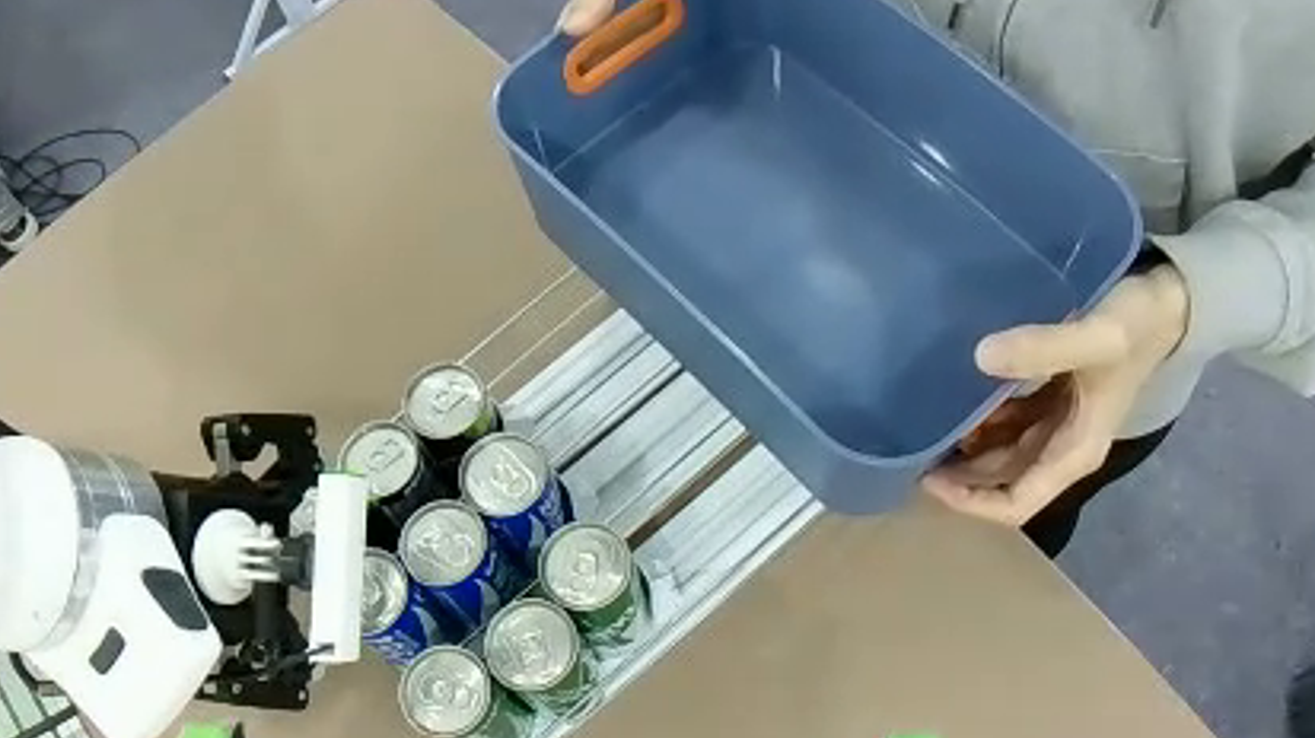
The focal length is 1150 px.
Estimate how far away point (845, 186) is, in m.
0.603
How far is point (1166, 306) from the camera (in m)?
0.461
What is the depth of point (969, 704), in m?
0.692
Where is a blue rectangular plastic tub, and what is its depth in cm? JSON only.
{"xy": [772, 163], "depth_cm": 61.9}
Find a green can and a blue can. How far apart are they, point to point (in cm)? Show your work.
Green can: pixel (593, 583), depth ≈ 62.3 cm
Blue can: pixel (453, 555), depth ≈ 64.2 cm
Difference across the image ≈ 7.9 cm
Depth difference = 64.2 - 62.3 = 1.9 cm
Total distance = √(difference across the image² + depth difference²) = √(7.9² + 1.9²) = 8.1 cm
